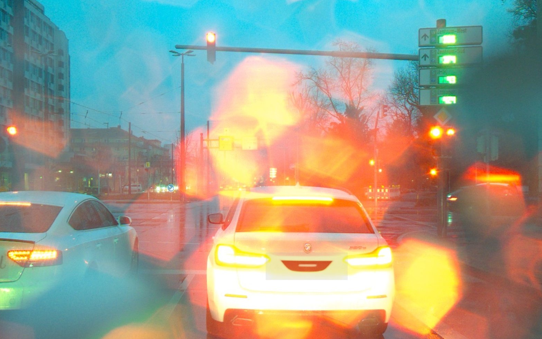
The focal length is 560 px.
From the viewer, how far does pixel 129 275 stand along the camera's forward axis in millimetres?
7952

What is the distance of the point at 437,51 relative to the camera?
16425mm

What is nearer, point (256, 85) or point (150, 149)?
point (150, 149)

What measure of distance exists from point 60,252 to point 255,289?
1.91m

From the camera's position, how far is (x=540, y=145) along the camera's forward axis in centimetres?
1576

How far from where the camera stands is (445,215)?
4822mm

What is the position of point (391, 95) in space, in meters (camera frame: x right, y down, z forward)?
(3.60, -2.12, 16.73)

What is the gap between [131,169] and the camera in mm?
48147

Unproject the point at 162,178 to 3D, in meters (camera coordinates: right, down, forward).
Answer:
(-8.67, 0.69, 44.35)

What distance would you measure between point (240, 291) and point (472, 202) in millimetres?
22736

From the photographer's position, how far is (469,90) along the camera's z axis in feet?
53.4

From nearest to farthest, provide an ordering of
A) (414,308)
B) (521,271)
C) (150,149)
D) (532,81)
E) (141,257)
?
1. (414,308)
2. (141,257)
3. (521,271)
4. (532,81)
5. (150,149)

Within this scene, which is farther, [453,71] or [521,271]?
[453,71]

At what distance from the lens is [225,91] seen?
6889 centimetres

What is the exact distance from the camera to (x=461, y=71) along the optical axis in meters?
16.3

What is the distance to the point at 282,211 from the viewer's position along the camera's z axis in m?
4.92

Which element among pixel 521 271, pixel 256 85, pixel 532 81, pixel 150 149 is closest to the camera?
pixel 521 271

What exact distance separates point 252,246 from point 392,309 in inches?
52.1

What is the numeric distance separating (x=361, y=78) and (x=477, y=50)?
11.1ft

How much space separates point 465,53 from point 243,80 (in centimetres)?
5365

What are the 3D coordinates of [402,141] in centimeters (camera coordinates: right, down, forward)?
(396, -81, 1679)

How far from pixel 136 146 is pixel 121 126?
2089mm

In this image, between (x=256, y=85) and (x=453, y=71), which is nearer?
(x=453, y=71)
